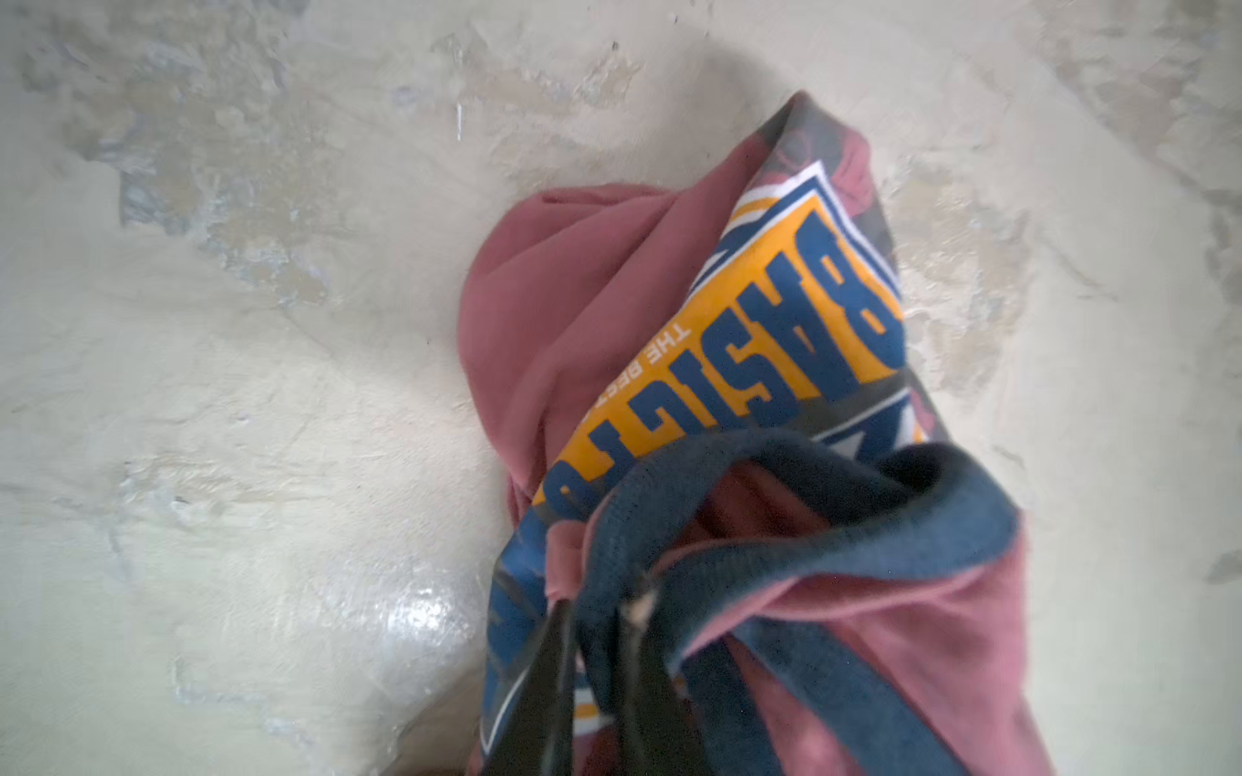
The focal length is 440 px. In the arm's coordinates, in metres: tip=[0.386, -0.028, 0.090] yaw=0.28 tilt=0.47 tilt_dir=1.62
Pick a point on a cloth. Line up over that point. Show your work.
Cloth: at (687, 354)
Spot straight below the gripper: (595, 627)
Offset right in the image ~ 0.025 m
Offset up in the image ~ 0.055 m
Image right, in the arm's axes = (cos(yaw), sin(yaw)) = (cos(0.28), sin(0.28)) = (0.961, 0.276)
Image up, in the arm's axes = (-sin(yaw), cos(yaw)) = (-0.276, 0.961)
Move = offset right * image right + offset up * image up = 0.025 * (0.961, 0.276) + 0.055 * (-0.276, 0.961) = (0.009, 0.060) m
Target = tip + move = (0.386, -0.028) + (0.009, 0.060) = (0.395, 0.032) m
Distance to move = sqrt(0.009**2 + 0.060**2) = 0.061 m
Lined up before the move (within 0.02 m)? 0.061 >= 0.02, so no
